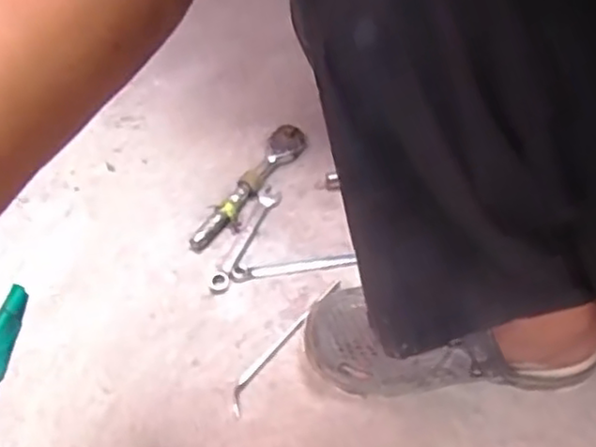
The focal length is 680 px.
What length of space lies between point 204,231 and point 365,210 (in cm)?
32.8

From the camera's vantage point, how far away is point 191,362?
0.602 metres

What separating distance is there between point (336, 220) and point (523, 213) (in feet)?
1.291

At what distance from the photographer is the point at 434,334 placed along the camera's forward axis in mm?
480

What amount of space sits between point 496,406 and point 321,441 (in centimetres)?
16.1

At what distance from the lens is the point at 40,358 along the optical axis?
0.587 metres

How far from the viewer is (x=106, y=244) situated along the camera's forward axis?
0.674 meters

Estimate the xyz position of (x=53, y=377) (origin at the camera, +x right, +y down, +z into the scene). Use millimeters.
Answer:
(-215, 137, 577)

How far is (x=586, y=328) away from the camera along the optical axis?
0.538 meters

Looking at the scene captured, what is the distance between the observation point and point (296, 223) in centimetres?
71.8

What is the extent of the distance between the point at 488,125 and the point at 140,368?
0.402 meters

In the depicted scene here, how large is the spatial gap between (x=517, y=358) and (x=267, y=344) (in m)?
0.221

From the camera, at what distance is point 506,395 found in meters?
0.596

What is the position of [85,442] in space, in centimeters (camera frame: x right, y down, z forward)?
(-17.7, 18.4, 54.4)

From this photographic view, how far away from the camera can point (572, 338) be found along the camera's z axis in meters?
0.543

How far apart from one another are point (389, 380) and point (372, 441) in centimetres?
5.5

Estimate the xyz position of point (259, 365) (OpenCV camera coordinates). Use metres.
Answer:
(-0.035, 0.131, 0.605)

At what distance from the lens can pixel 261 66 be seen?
2.813ft
